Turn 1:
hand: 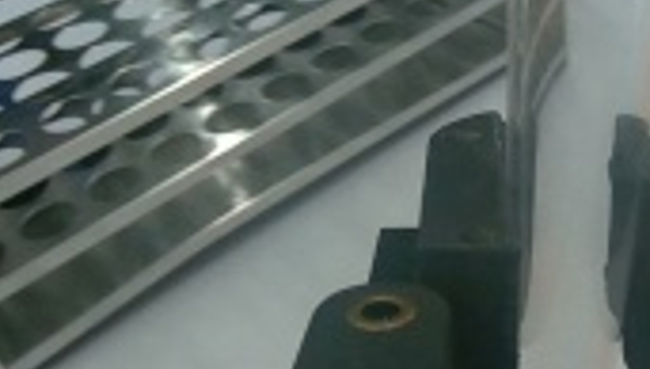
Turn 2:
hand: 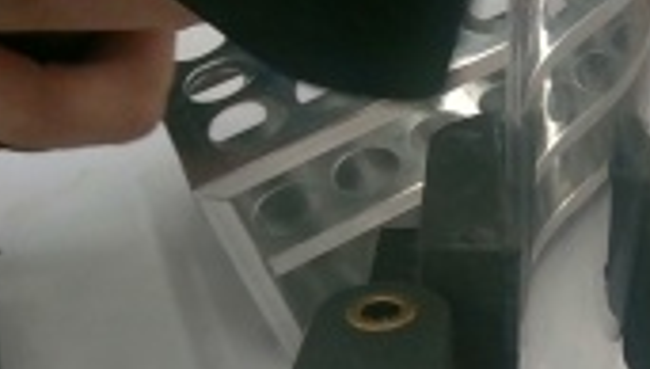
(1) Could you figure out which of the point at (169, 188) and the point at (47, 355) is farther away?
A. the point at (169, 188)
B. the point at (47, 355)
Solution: A
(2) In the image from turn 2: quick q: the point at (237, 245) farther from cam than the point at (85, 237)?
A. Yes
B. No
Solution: B
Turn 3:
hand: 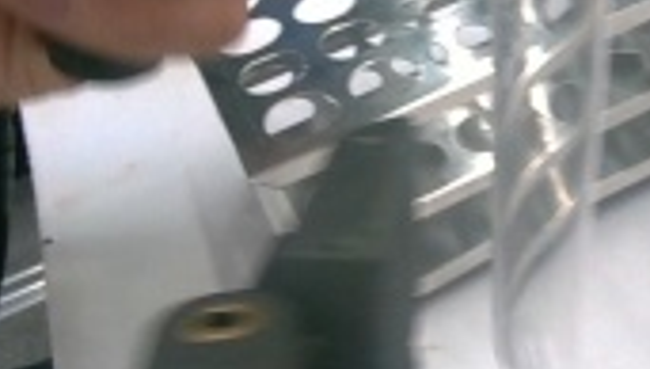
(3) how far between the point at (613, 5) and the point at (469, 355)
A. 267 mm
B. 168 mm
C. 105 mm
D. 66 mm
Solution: C
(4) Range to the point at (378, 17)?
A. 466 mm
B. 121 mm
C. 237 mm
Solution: C
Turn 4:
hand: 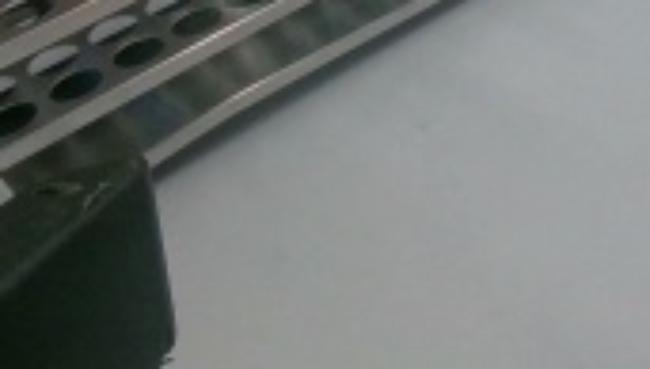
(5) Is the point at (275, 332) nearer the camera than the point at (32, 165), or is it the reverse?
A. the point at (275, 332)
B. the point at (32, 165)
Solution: A
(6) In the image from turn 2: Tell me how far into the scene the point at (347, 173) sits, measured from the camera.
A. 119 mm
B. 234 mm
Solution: B
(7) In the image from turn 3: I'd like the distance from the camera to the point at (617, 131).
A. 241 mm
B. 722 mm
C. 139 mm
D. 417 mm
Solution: A
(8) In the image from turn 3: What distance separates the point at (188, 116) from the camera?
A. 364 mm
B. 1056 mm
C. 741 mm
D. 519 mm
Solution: A
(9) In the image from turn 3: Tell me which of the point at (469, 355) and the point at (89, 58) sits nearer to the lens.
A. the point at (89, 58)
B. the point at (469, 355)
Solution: A
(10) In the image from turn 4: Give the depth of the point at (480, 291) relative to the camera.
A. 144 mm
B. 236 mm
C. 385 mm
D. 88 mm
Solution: B
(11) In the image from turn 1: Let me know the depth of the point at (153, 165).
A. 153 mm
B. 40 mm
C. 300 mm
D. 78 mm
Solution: C
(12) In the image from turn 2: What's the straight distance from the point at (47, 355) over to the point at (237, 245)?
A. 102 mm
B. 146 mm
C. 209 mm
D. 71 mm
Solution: A
